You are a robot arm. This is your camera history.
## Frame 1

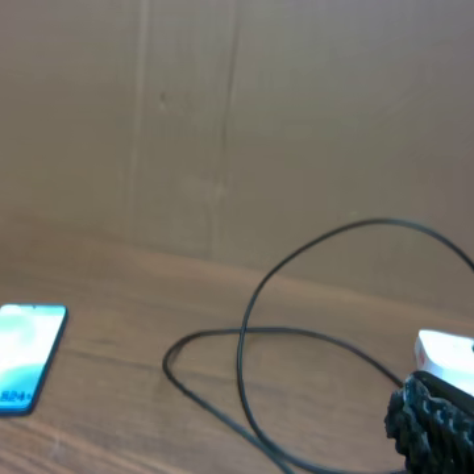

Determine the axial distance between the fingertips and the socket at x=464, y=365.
Approximately 22.1 cm.
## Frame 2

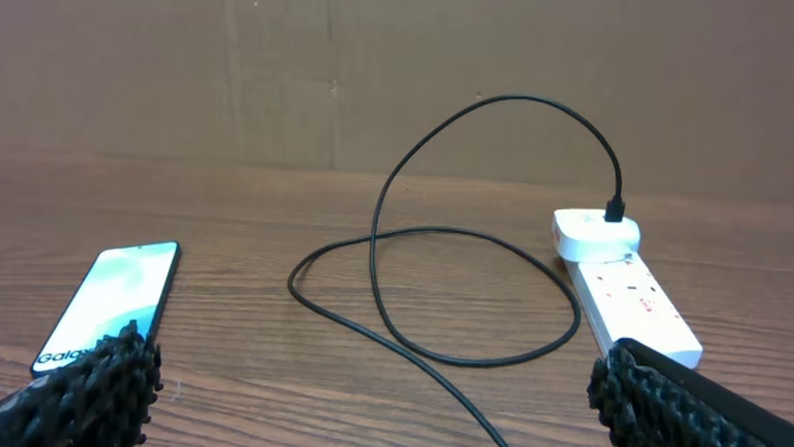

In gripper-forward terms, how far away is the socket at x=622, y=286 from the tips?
The socket at x=622, y=286: 23.2 cm.
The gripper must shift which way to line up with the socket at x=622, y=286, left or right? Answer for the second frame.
Right, that's it.
